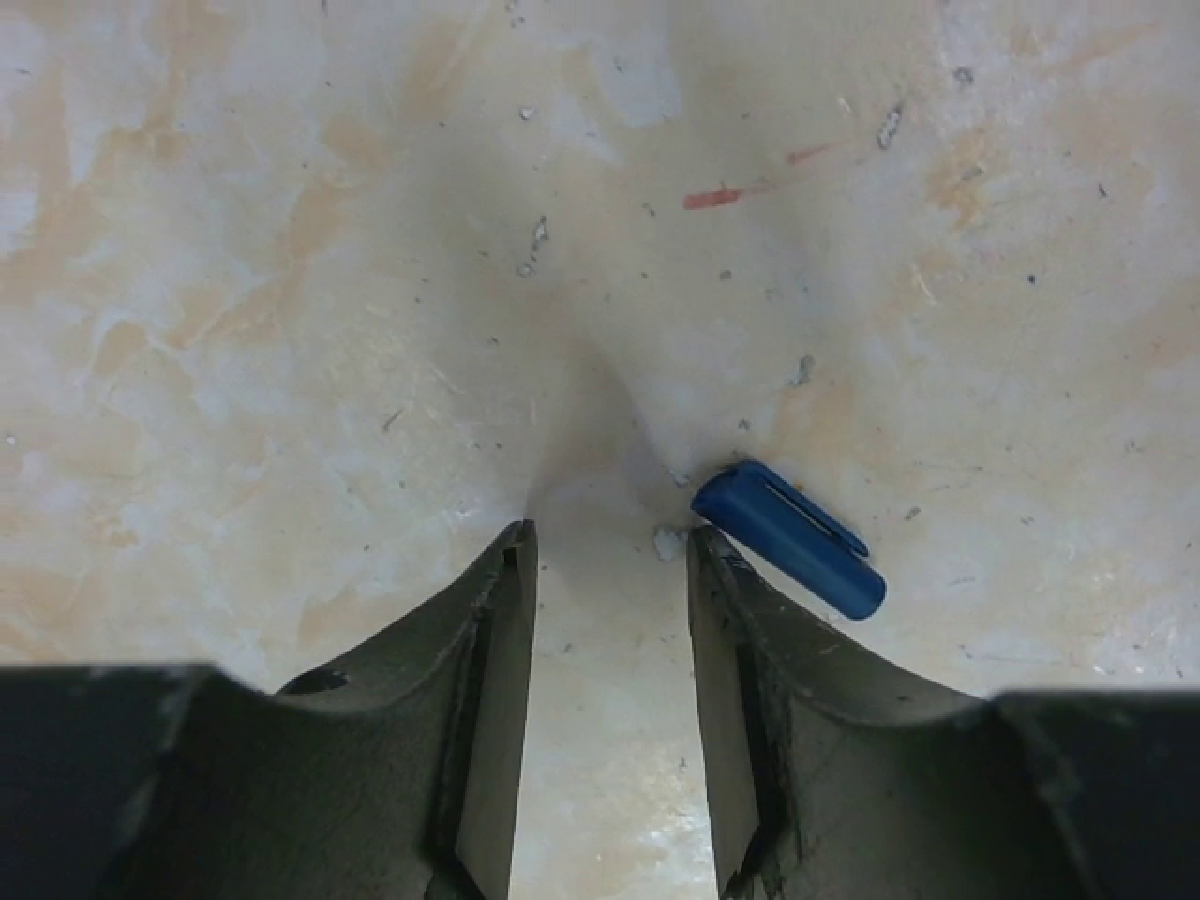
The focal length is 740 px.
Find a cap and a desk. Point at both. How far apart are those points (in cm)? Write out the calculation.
Cap: at (788, 540), depth ~ 13.8 cm
Desk: at (282, 282), depth ~ 13.6 cm
Offset in the image plane ~ 10.6 cm
Depth offset = 13.8 - 13.6 = 0.2 cm
Straight-line distance = sqrt(offset in the image plane**2 + depth offset**2) = sqrt(10.6**2 + 0.2**2) = 10.6 cm
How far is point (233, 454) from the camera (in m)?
0.151
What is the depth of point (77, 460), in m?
0.154
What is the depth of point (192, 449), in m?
0.151
